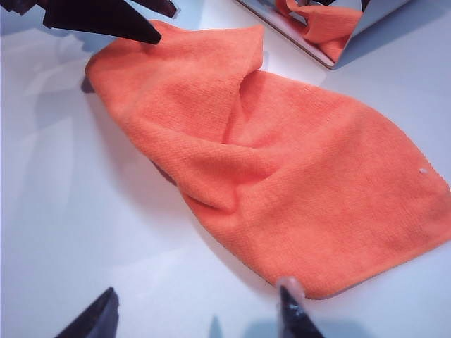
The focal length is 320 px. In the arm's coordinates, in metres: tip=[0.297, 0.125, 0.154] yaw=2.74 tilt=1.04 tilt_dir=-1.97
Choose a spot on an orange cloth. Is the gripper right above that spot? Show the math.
Orange cloth: pixel (298, 176)
Where the gripper would land: (216, 317)
Offset right in the picture ≈ 0.052 m
Offset up in the picture ≈ 0.085 m
Picture right, in the arm's axes = (cos(yaw), sin(yaw)) = (cos(2.74), sin(2.74)) = (-0.920, 0.391)
Picture up, in the arm's axes = (-sin(yaw), cos(yaw)) = (-0.391, -0.920)
Move = offset right × picture right + offset up × picture up = 0.052 × (-0.920, 0.391) + 0.085 × (-0.391, -0.920) = (-0.081, -0.058) m
Target = tip + move = (0.297, 0.125) + (-0.081, -0.058) = (0.216, 0.067) m
Distance to move = √((-0.081)² + (-0.058)²) = 0.100 m
Lined up (within 0.02 m)? 0.100 ≥ 0.02, so no
